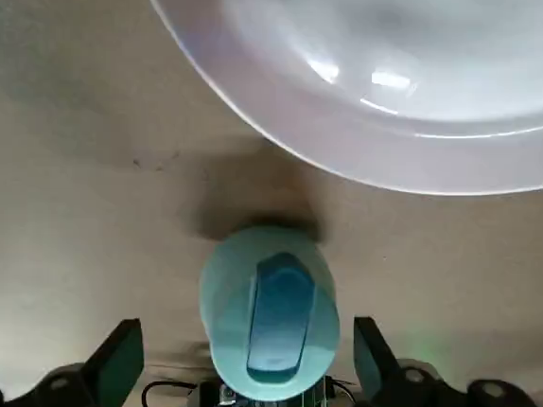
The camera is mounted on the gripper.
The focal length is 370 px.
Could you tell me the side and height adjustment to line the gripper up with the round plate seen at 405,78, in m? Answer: 0.049 m to the right, 0.094 m up
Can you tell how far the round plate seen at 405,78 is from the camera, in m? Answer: 0.109 m
